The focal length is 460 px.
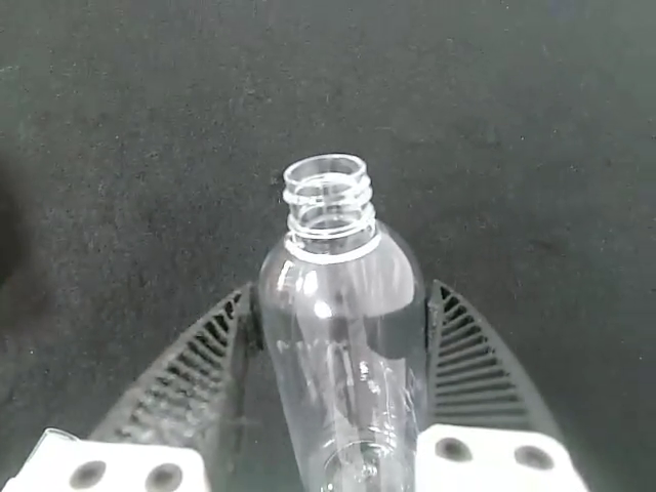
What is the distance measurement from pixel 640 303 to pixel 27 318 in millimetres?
319

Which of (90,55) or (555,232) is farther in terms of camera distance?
(90,55)

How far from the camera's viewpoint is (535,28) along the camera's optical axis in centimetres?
29.1

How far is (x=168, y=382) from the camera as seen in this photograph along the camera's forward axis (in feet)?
0.315

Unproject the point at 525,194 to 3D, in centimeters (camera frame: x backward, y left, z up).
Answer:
(-25.6, -11.1, 2.5)

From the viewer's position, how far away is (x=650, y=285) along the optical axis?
23.6 cm

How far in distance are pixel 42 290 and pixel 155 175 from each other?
88 mm

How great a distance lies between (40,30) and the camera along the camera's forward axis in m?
0.319

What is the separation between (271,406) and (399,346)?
0.133 meters

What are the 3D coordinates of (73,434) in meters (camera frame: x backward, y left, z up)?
(-0.232, 0.124, -0.096)

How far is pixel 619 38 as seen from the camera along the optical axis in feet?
0.934

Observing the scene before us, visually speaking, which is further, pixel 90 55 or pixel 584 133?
pixel 90 55

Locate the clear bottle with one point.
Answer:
[342, 309]

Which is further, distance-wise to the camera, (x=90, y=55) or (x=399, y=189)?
(x=90, y=55)

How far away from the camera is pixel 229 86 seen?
293 millimetres

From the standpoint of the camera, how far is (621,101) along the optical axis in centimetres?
27.0

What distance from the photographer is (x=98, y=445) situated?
0.257 feet

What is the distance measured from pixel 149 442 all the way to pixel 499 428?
62mm
